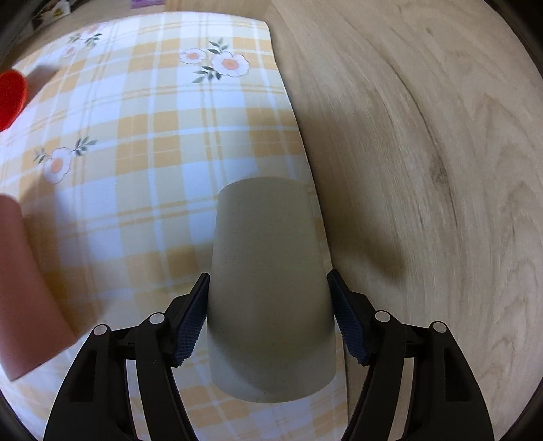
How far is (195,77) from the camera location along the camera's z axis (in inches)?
5.34

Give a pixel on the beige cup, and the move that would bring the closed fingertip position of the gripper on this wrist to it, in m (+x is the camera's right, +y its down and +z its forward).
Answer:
(270, 292), offset (0.000, -0.011, -0.051)

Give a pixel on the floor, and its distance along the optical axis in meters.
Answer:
(424, 170), 0.080 meters

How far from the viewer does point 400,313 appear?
0.10 meters

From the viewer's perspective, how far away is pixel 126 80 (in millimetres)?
112

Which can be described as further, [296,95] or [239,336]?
[296,95]

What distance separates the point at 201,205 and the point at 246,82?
118mm

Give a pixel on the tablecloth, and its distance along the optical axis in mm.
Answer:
(143, 142), 116 mm

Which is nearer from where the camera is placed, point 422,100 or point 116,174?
point 422,100

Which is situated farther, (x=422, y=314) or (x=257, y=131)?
(x=257, y=131)

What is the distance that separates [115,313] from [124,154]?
0.10 m

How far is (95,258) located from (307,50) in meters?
0.22

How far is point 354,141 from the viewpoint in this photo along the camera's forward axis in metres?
0.12

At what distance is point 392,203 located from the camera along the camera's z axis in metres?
0.10

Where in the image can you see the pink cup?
[24, 288]

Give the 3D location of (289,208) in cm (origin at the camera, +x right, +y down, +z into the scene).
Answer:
(1.0, -0.8, 9.3)

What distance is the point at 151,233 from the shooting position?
11.3cm

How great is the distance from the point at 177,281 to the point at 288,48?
21.9 centimetres

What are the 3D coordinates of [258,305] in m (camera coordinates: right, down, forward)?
(-0.004, 0.030, 0.076)

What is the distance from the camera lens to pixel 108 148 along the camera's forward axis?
10.6 centimetres

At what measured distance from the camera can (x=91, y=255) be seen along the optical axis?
95mm
